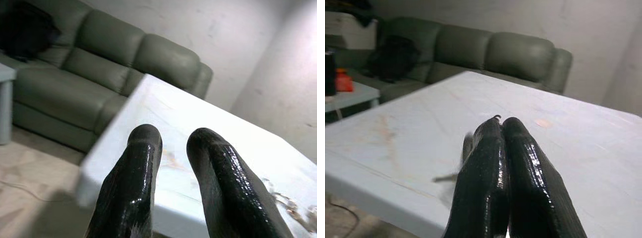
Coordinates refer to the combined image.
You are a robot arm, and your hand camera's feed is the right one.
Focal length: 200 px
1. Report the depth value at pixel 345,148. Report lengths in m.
0.323 metres
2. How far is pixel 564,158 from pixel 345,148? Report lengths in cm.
40.1 centimetres
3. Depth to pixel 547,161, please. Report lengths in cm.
6.8 centimetres
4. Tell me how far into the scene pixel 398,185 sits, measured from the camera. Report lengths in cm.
27.5 centimetres
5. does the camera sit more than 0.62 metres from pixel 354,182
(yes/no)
No
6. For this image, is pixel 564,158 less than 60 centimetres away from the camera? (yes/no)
Yes
